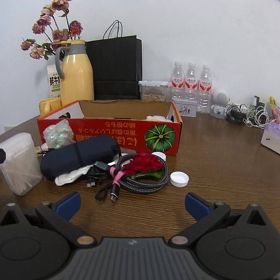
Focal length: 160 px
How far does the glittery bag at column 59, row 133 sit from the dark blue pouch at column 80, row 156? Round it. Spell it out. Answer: Nine centimetres.
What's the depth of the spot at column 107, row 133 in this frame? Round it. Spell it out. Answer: Thirty-two centimetres.
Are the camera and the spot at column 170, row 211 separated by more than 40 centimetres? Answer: No.
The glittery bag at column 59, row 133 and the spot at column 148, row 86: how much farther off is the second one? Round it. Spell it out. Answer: Thirty-two centimetres.
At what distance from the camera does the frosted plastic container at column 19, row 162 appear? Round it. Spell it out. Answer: Nineteen centimetres.
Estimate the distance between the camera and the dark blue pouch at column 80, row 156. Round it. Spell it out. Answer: Twenty-four centimetres.
